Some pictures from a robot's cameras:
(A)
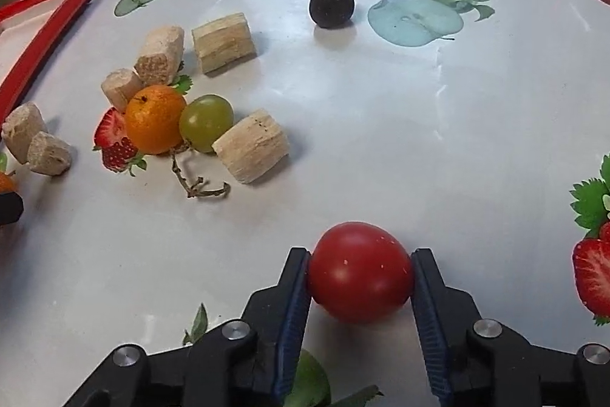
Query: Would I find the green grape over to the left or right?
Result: Left.
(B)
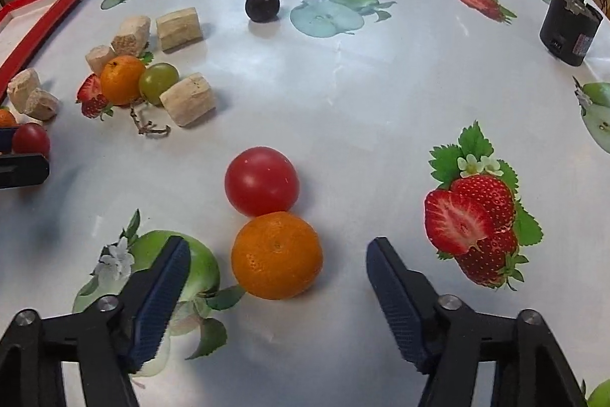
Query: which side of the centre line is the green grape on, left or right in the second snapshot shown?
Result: Left.
